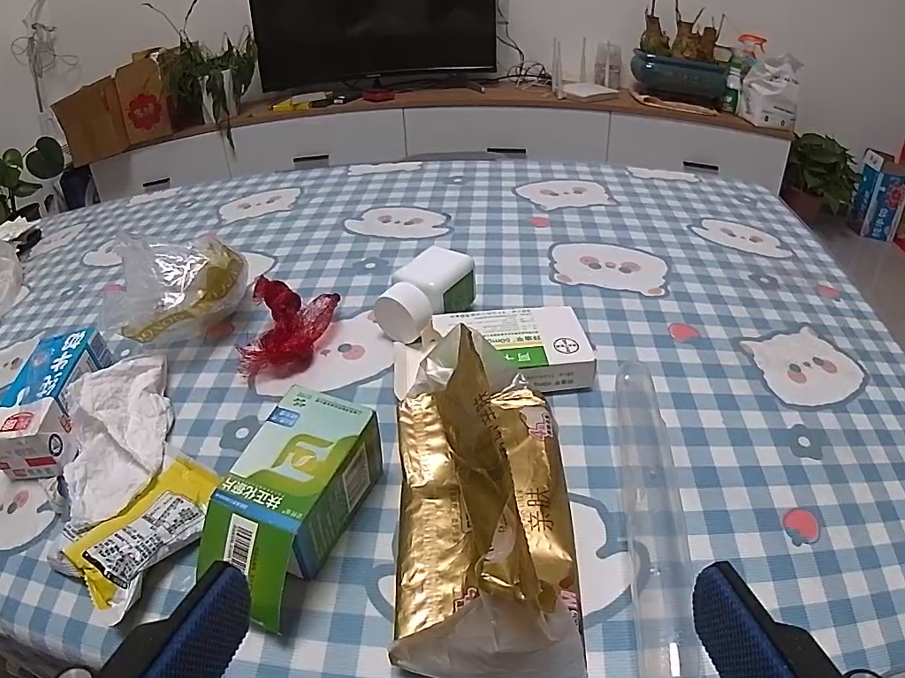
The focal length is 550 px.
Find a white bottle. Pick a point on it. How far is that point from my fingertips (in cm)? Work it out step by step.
Where the fingertips would meet: pixel (481, 568), depth: about 12.9 cm
White bottle: pixel (436, 282), depth: about 34.4 cm
Forward = object depth - fingertip depth = 34.4 - 12.9 = 21.5 cm
Right of the fingertips: about -2.7 cm
Down from the fingertips: about -12.4 cm
Total distance = sqrt(forward^2 + right^2 + down^2) = sqrt(21.5^2 + (-2.7)^2 + (-12.4)^2) = 25.0 cm
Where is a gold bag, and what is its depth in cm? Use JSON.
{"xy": [485, 577], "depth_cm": 16.4}
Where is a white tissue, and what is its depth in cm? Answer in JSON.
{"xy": [121, 414], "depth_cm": 28.9}
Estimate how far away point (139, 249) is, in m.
0.320
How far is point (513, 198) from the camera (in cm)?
52.9
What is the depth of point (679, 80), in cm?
127.3
